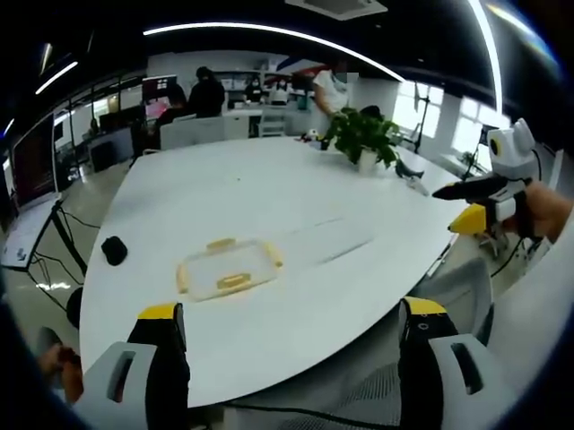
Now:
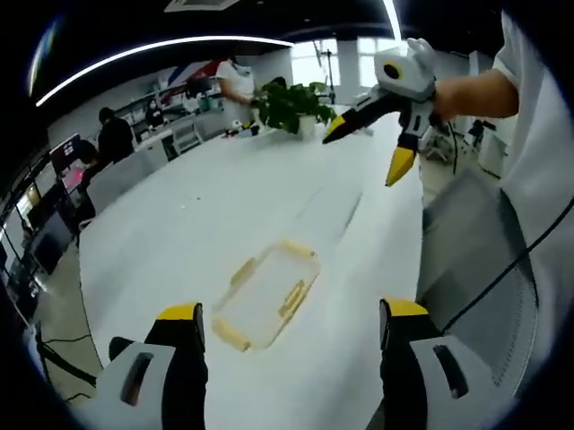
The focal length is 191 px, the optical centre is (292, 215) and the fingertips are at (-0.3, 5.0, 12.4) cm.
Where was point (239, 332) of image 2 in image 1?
[186, 280]
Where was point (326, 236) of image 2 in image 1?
[305, 257]
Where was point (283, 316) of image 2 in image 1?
[220, 289]
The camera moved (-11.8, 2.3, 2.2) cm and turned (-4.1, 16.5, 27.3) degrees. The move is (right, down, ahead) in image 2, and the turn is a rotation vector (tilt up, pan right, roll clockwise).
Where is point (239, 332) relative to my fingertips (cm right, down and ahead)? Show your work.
Same point in image 1: (186, 280)
Lens distortion: large, but it mostly cancels out here
Without the rotation = (186, 280) rotated by (4.1, -16.5, -27.3) degrees = (156, 339)
Parallax in x = 156 - 239 = -83 px
Pixels from centre = 156 - 292 = -136 px
Depth = (focal length · move right - pixels from centre · move ahead) / parallax = (191 · (-11.8) - (-136) · 2.2) / (-83) = (-2253.8 - (-299.2)) / (-83) = -1954.6 / (-83) = 23.5 cm
Right of the camera ≈ -7.7 cm
Down from the camera ≈ 17.2 cm
Offset = (right, down, depth) - fingertips = (-7.7, 17.2, 23.5) - (-0.3, 5.0, 12.4) = (-7.4, 12.2, 11.1) cm
If I closed now, would that point be between the fingertips? no
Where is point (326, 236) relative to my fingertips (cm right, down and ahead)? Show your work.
Same point in image 1: (305, 257)
Lens distortion: small
Without the rotation = (305, 257) rotated by (4.1, -16.5, -27.3) degrees = (266, 246)
Parallax in x = 266 - 326 = -60 px
Pixels from centre = 266 - 292 = -26 px
Depth = (focal length · move right - pixels from centre · move ahead) / parallax = (191 · (-11.8) - (-26) · 2.2) / (-60) = (-2253.8 - (-57.2)) / (-60) = -2196.6 / (-60) = 36.6 cm
Right of the camera ≈ 6.6 cm
Down from the camera ≈ 3.9 cm
Offset = (right, down, depth) - fingertips = (6.6, 3.9, 36.6) - (-0.3, 5.0, 12.4) = (6.9, -1.1, 24.2) cm
If I closed now, would that point be between the fingertips? no
